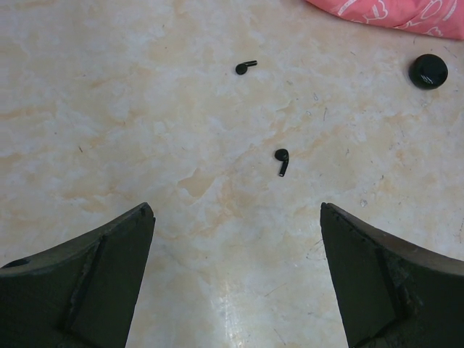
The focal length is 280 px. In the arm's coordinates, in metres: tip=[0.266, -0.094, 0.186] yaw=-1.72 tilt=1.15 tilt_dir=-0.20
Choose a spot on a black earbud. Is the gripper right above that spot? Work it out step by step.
Black earbud: at (283, 156)
Going straight down, the gripper lands at: (224, 233)
Error right in the image ≈ 0.068 m
Error up in the image ≈ 0.089 m
Image right, in the arm's axes = (cos(yaw), sin(yaw)) = (cos(-1.72), sin(-1.72)) = (-0.149, -0.989)
Image up, in the arm's axes = (-sin(yaw), cos(yaw)) = (0.989, -0.149)
Move = error right × image right + error up × image up = 0.068 × (-0.149, -0.989) + 0.089 × (0.989, -0.149) = (0.078, -0.081) m
Target = tip + move = (0.266, -0.094) + (0.078, -0.081) = (0.344, -0.175) m
Length of the move = √(0.078² + (-0.081)²) = 0.112 m
Lined up (within 0.02 m)? 0.112 ≥ 0.02, so no
